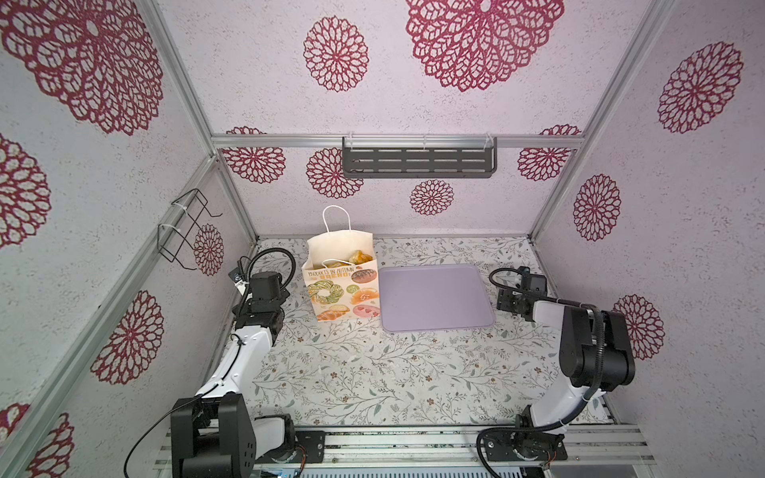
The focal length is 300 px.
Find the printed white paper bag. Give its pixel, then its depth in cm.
(341, 275), 83.1 cm
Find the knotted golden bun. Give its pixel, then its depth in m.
(358, 257), 0.901 m
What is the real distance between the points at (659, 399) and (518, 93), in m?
0.88
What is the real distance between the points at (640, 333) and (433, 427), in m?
0.60
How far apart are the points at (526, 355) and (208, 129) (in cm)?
120.0
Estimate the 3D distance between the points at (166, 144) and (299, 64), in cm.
40.9
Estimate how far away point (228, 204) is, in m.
1.10
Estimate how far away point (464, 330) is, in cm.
97.2
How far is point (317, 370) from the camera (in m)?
0.89
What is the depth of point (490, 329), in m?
0.97
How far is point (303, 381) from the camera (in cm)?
86.9
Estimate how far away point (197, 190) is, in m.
0.85
